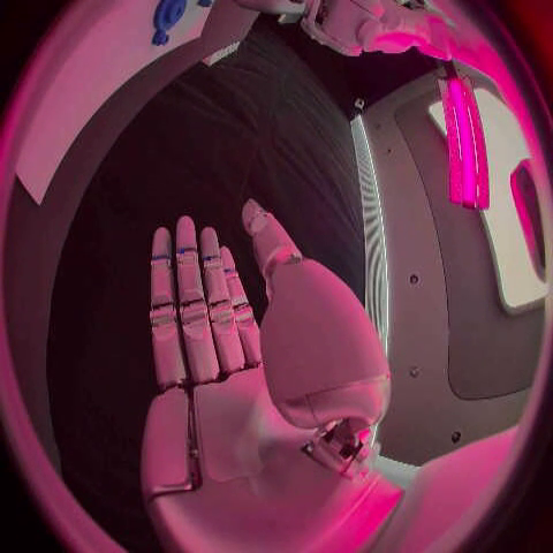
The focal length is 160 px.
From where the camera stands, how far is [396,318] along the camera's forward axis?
1.091m

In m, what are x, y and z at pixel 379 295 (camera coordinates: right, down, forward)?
(0.955, 0.138, 1.185)

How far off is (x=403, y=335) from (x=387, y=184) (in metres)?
1.360

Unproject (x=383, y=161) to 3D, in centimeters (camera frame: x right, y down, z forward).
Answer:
(144.4, -119.2, 150.8)

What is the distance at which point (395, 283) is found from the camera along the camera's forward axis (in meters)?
1.172

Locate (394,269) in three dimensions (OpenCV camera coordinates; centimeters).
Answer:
(116.5, -5.4, 121.0)

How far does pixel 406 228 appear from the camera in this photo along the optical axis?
1.167 metres

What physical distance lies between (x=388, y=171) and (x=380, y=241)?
809mm

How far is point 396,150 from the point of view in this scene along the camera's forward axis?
52.27 inches

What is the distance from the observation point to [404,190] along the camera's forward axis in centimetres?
121.2

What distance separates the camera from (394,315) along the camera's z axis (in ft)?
3.662

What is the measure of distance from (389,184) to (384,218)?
0.374 metres

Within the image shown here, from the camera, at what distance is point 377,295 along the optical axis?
1.176 meters

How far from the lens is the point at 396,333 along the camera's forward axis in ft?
3.463

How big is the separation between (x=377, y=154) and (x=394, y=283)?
1.488 meters

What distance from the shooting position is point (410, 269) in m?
1.070
